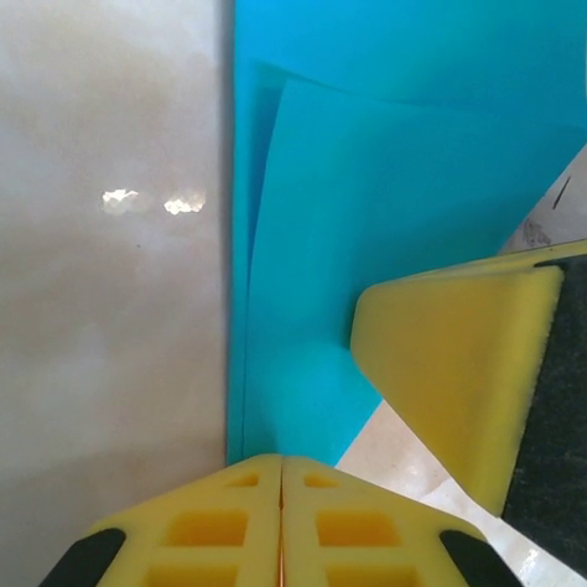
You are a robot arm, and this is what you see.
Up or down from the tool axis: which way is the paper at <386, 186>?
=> Up
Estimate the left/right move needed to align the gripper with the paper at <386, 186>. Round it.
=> Right 2 cm
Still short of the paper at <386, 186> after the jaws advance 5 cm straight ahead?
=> No
